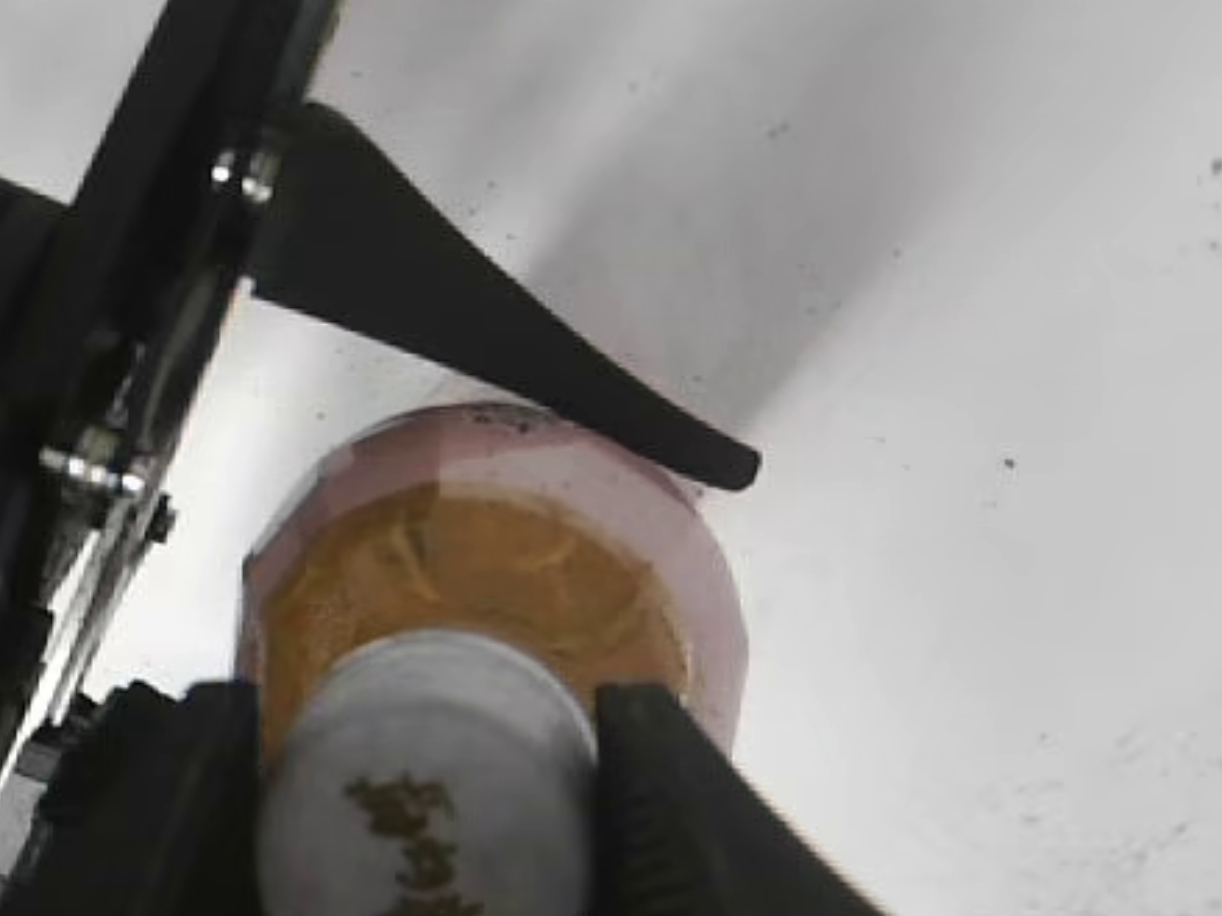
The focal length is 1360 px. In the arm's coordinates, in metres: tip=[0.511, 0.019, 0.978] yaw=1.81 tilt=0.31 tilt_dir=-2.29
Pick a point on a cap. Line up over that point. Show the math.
Cap: pixel (427, 819)
Spot straight below the gripper: (433, 789)
Error right in the picture ≈ 0.001 m
Error up in the picture ≈ 0.002 m
Picture right, in the arm's axes = (cos(yaw), sin(yaw)) = (cos(1.81), sin(1.81)) = (-0.237, 0.972)
Picture up, in the arm's axes = (-sin(yaw), cos(yaw)) = (-0.972, -0.237)
Move = error right * picture right + error up * picture up = 0.001 * (-0.237, 0.972) + 0.002 * (-0.972, -0.237) = (-0.002, 0.000) m
Goal = tip + move = (0.511, 0.019) + (-0.002, 0.000) = (0.509, 0.019) m
Length of the move = sqrt((-0.002)^2 + 0.000^2) = 0.002 m
Lined up before moving (within 0.02 m)? 0.002 < 0.02, so yes
